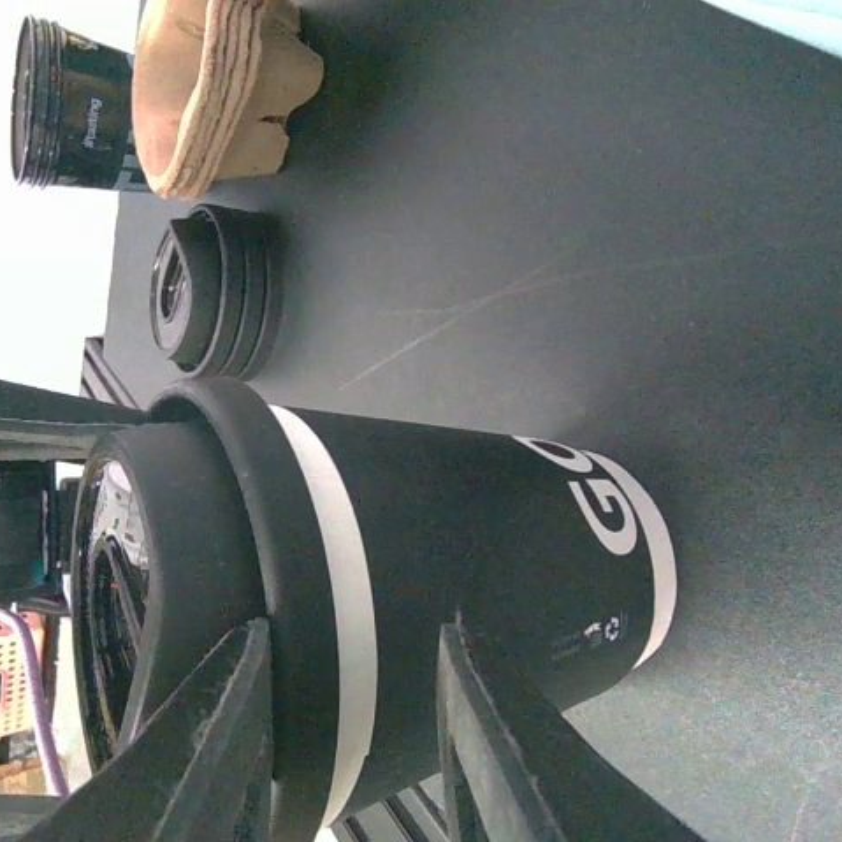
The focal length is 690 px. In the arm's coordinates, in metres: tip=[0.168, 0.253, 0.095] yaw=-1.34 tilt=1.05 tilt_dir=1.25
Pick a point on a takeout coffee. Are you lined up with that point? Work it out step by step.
Takeout coffee: at (487, 528)
Going straight down, the gripper lands at: (359, 661)
Error right in the image: about -0.007 m, ignoring height (the point only appears right of the landing spot because of the viewpoint)
Error up in the image: about 0.016 m
Image right, in the arm's axes = (cos(yaw), sin(yaw)) = (cos(-1.34), sin(-1.34)) = (0.229, -0.973)
Image up, in the arm's axes = (-sin(yaw), cos(yaw)) = (0.973, 0.229)
Move = error right * image right + error up * image up = -0.007 * (0.229, -0.973) + 0.016 * (0.973, 0.229) = (0.014, 0.010) m
Target = tip + move = (0.168, 0.253) + (0.014, 0.010) = (0.182, 0.263) m
Distance to move = sqrt(0.014^2 + 0.010^2) = 0.017 m
Lined up (within 0.02 m)? 0.017 < 0.02, so yes
